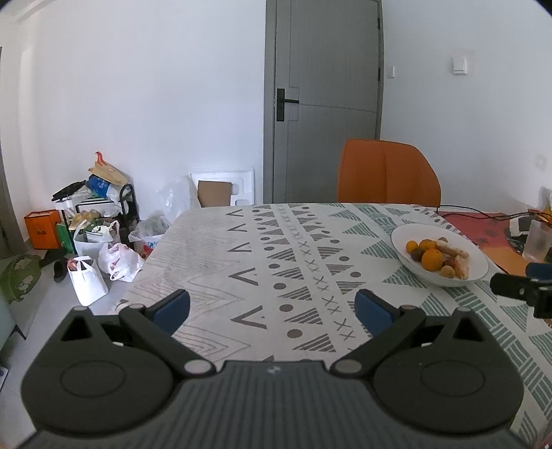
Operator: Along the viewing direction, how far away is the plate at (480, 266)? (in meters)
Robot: It's about 0.36 m away.
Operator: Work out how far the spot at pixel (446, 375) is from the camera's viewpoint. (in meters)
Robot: Looks like 0.05 m.
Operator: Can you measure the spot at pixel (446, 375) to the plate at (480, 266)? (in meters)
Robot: About 0.46 m apart.
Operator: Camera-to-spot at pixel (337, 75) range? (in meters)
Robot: About 1.57 m from the camera.
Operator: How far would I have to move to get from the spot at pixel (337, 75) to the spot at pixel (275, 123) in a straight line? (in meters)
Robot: That's roughly 0.60 m.
